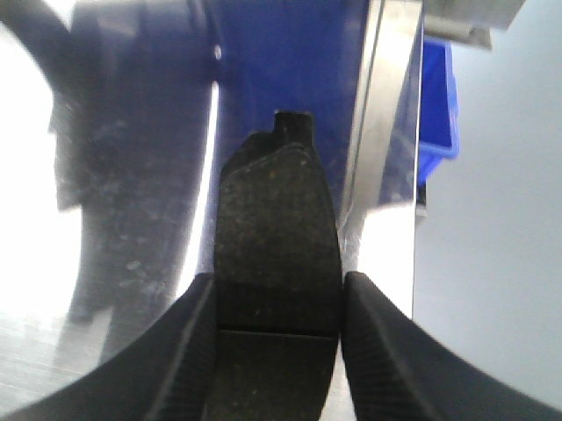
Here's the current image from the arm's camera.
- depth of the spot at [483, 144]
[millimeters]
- Roughly 1384 mm from the viewpoint.
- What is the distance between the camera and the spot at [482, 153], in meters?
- Its depth is about 1.367 m.
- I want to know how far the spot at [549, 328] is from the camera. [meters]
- Looks like 1.133 m.
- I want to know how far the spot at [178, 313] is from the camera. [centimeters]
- 9.7 cm from the camera.
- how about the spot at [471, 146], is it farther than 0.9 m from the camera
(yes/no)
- Yes.
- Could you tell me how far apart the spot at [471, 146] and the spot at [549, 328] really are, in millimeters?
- I'd say 567 mm.
